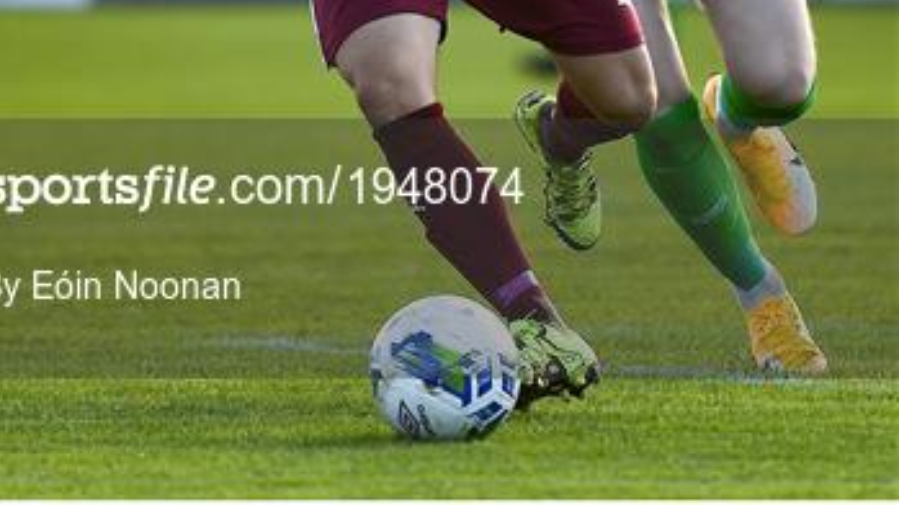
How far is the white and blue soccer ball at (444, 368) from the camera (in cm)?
1496.9
